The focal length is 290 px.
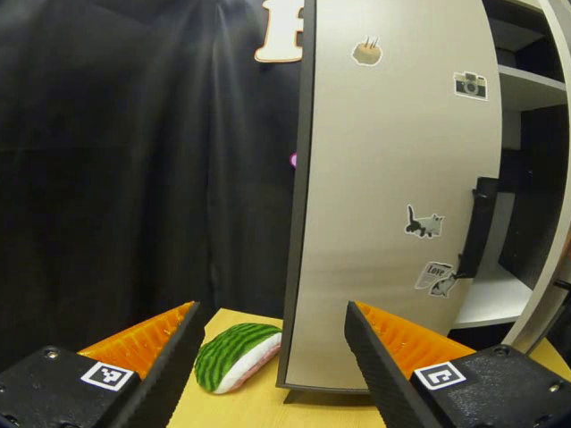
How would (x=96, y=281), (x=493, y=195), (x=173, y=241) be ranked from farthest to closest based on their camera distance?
(x=173, y=241) > (x=96, y=281) > (x=493, y=195)

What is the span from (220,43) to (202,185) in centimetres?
62.9

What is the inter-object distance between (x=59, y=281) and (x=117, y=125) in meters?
0.42

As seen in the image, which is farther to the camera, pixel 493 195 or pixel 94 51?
pixel 94 51

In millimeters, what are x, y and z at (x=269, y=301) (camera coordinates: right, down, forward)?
(-62, 406, 1112)

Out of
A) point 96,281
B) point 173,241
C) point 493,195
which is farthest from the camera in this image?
point 173,241

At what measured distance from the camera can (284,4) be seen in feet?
2.52

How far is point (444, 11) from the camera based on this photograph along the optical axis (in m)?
0.25

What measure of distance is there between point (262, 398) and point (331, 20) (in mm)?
813

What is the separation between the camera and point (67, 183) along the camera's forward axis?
0.45m

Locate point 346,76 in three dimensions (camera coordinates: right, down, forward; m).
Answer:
(0.076, -0.187, 0.304)

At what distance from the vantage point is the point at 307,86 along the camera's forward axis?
1.025ft

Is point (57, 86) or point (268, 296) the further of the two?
point (268, 296)

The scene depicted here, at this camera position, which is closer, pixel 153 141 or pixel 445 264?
pixel 445 264

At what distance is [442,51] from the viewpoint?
27.2 centimetres

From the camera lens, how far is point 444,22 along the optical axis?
0.26m

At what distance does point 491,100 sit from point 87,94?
722 mm

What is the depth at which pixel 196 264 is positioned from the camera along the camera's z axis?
3.326 ft

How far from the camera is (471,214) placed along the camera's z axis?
1.051 ft

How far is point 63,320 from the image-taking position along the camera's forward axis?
1.465ft

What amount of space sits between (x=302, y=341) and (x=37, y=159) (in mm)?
589

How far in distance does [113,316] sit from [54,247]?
0.28 meters

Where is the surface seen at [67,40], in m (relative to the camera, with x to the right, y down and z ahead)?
(-0.436, -0.373, 0.337)
